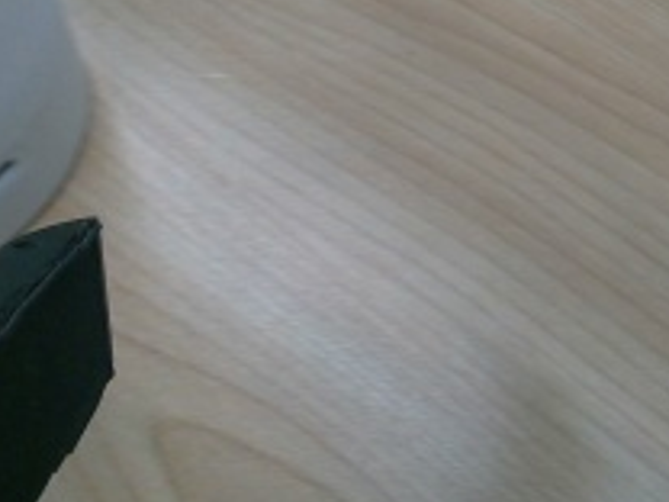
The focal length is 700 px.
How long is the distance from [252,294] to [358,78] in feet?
0.186

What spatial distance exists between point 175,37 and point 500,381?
106 mm

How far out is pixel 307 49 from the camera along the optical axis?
0.162 metres

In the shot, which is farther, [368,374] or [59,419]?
[368,374]

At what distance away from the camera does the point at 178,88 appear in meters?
0.157

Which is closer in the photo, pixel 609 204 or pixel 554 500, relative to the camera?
pixel 554 500

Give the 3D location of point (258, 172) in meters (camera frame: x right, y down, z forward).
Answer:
(-0.016, -0.017, 0.149)

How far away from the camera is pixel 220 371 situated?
0.132m

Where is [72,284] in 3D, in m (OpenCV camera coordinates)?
(-0.031, 0.004, 0.084)

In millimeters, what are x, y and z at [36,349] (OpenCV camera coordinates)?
(-32, 10, 76)

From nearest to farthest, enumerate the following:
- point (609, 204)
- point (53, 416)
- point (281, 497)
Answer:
point (53, 416), point (281, 497), point (609, 204)

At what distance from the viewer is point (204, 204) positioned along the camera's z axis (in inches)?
5.72

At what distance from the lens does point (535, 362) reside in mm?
134

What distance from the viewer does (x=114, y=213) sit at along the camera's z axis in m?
0.144

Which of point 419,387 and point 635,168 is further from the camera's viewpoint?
point 635,168

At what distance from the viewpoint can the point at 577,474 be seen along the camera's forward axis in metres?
0.126

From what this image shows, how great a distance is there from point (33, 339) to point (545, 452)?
0.299 ft

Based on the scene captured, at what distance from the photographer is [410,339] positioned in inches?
5.32

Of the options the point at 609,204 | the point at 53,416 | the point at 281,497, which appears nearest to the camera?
the point at 53,416

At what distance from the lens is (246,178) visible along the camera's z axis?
148mm

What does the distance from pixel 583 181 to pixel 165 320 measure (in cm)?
9.2

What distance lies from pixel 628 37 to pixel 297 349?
4.35 inches

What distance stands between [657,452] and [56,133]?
12.8 centimetres
